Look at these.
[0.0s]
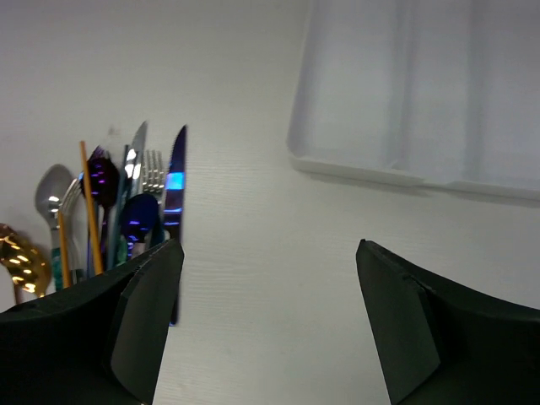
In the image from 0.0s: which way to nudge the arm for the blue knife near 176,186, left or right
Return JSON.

{"answer": "left"}

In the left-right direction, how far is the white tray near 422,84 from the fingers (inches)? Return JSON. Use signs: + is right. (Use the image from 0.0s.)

{"right_in": 6.5}

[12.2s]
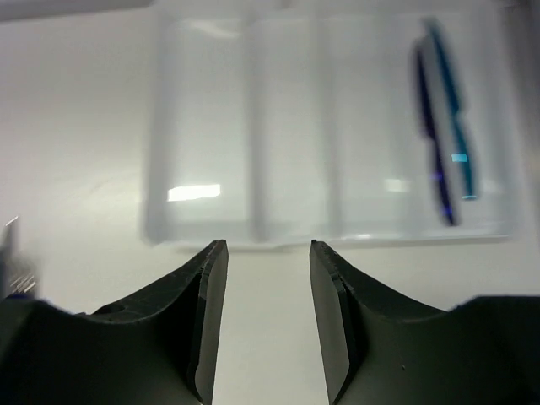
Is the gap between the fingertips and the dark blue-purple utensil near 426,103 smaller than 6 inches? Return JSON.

{"answer": false}

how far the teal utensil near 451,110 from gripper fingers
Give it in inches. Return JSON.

{"answer_in": 12.5}

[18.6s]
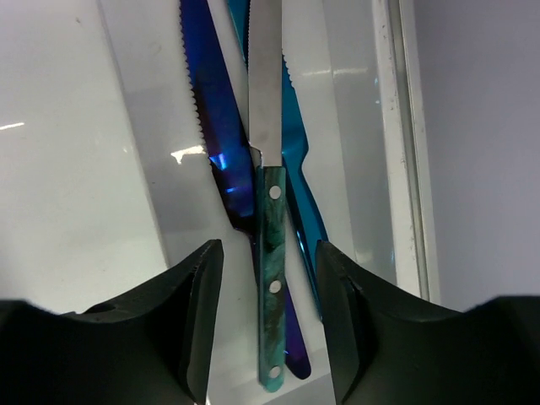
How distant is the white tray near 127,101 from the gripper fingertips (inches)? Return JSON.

{"answer_in": 3.4}

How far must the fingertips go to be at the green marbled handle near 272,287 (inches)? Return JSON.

{"answer_in": 1.1}

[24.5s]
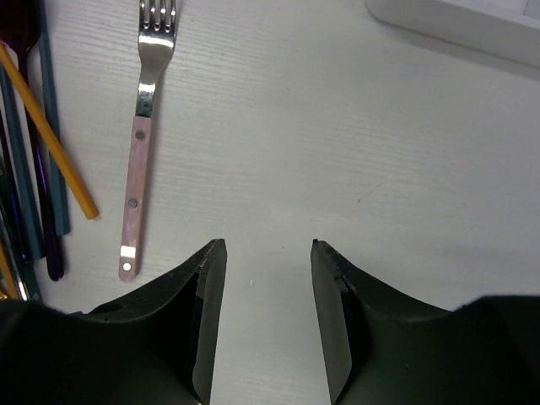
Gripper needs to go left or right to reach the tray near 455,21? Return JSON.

{"answer": "right"}

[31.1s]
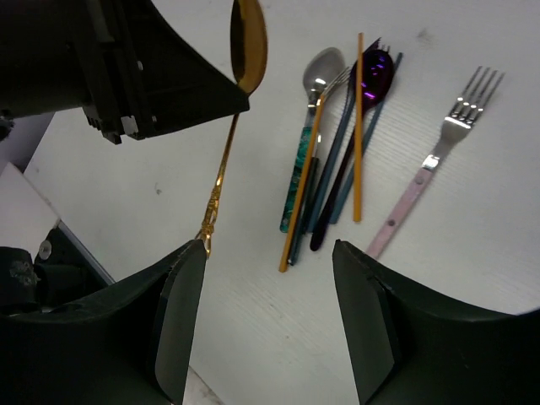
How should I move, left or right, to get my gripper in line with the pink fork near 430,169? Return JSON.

{"answer": "right"}

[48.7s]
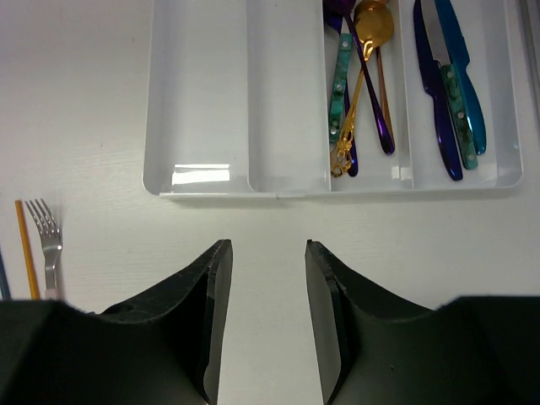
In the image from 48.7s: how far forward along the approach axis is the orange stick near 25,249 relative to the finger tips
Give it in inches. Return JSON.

{"answer_in": 4.7}

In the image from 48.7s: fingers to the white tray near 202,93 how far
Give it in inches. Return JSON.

{"answer_in": 10.9}

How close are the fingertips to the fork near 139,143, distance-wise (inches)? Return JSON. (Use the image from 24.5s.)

{"answer_in": 4.9}

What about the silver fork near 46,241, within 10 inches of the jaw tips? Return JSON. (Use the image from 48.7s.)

{"answer": false}

